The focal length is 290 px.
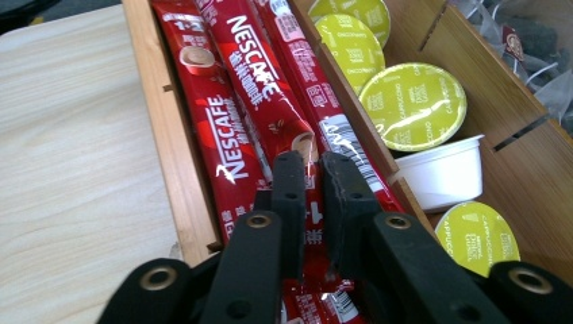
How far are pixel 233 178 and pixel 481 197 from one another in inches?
5.38

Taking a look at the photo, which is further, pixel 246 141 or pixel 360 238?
pixel 246 141

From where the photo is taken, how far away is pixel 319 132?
0.111 m

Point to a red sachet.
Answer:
(307, 178)

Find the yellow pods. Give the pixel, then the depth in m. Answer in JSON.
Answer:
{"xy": [412, 104], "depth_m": 0.152}

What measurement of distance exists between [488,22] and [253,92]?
0.422 ft

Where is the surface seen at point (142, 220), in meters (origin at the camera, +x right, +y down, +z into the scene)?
(-0.086, 0.036, 0.176)

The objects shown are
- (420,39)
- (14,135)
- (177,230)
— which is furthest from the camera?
(14,135)

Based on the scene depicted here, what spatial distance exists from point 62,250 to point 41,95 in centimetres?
12.1

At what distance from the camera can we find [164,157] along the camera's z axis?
112 mm

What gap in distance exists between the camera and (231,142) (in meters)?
0.114

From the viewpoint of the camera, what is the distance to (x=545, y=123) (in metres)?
0.118

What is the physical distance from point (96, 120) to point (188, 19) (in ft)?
0.357

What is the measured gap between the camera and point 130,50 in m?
0.229

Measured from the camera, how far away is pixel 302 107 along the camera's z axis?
12.1cm

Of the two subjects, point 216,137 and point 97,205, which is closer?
point 216,137

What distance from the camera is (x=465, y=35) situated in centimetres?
13.8

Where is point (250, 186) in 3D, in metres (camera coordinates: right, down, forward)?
(-0.012, 0.009, 0.102)

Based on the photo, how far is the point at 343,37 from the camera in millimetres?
168
